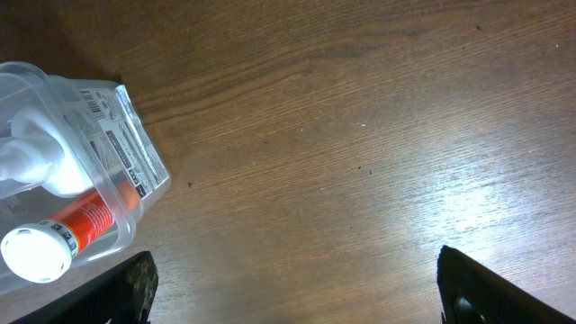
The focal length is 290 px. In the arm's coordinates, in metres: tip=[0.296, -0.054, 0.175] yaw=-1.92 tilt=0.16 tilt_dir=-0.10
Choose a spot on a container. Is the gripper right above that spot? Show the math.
Container: pixel (85, 107)
Where the gripper would land: (294, 145)
Error right in the image ≈ -0.144 m
Error up in the image ≈ 0.041 m
Image right, in the arm's axes = (cos(yaw), sin(yaw)) = (cos(-1.92), sin(-1.92)) = (-0.342, -0.940)
Image up, in the arm's axes = (-sin(yaw), cos(yaw)) = (0.940, -0.342)
Move = error right × image right + error up × image up = -0.144 × (-0.342, -0.940) + 0.041 × (0.940, -0.342) = (0.088, 0.121) m
Target = tip + move = (0.296, -0.054) + (0.088, 0.121) = (0.384, 0.067) m
Length of the move = √(0.088² + 0.121²) = 0.150 m
Lined up (within 0.02 m)? 0.150 ≥ 0.02, so no
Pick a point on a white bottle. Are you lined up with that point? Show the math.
White bottle: pixel (39, 162)
Where the gripper would land: (294, 145)
Error right in the image ≈ -0.145 m
Error up in the image ≈ 0.013 m, ignoring height (the point only appears below the landing spot because of the viewpoint)
Image right, in the arm's axes = (cos(yaw), sin(yaw)) = (cos(-1.92), sin(-1.92)) = (-0.342, -0.940)
Image up, in the arm's axes = (-sin(yaw), cos(yaw)) = (0.940, -0.342)
Move = error right × image right + error up × image up = -0.145 × (-0.342, -0.940) + 0.013 × (0.940, -0.342) = (0.062, 0.132) m
Target = tip + move = (0.296, -0.054) + (0.062, 0.132) = (0.358, 0.078) m
Length of the move = √(0.062² + 0.132²) = 0.146 m
Lined up (within 0.02 m)? 0.146 ≥ 0.02, so no
